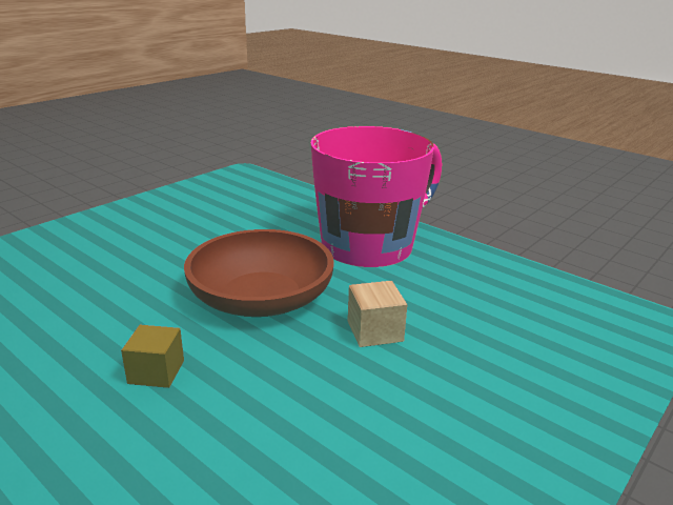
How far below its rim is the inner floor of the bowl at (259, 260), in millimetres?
21 millimetres.
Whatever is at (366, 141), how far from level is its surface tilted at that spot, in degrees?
86°.
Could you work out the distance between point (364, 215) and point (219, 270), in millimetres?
100 millimetres.
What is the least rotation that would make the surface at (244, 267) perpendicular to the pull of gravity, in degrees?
27°.
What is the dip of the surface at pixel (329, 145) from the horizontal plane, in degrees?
86°.
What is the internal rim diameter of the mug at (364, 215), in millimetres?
80 millimetres.
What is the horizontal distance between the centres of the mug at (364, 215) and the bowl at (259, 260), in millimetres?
99 millimetres.
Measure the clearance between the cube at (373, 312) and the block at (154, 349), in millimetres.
93 millimetres.
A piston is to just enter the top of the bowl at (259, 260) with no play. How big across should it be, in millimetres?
82 millimetres.
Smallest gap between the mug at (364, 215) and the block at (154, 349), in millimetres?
135 millimetres.
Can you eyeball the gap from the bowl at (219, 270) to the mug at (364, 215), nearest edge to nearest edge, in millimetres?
18 millimetres.
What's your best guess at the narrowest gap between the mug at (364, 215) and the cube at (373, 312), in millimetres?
57 millimetres.
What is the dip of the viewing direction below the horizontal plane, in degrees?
28°.
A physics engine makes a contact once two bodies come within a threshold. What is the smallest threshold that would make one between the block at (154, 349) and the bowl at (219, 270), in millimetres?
31 millimetres.
